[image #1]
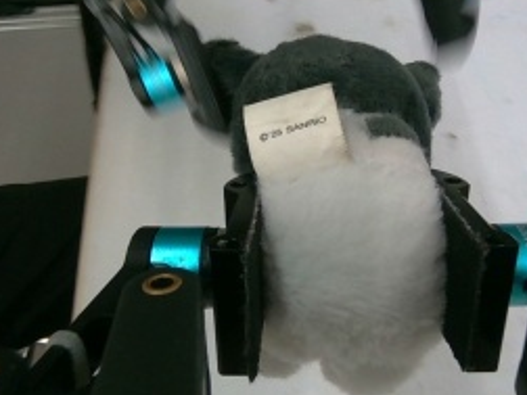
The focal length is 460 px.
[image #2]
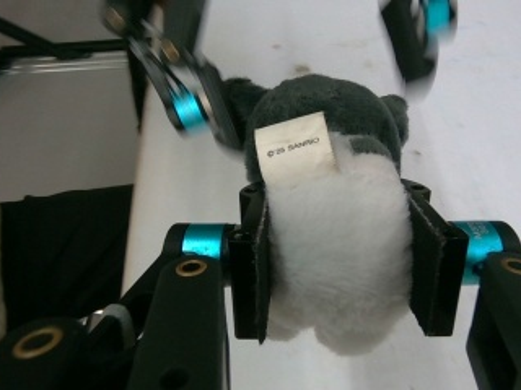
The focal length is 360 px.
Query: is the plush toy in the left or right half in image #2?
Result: right
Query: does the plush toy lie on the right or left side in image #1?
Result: right
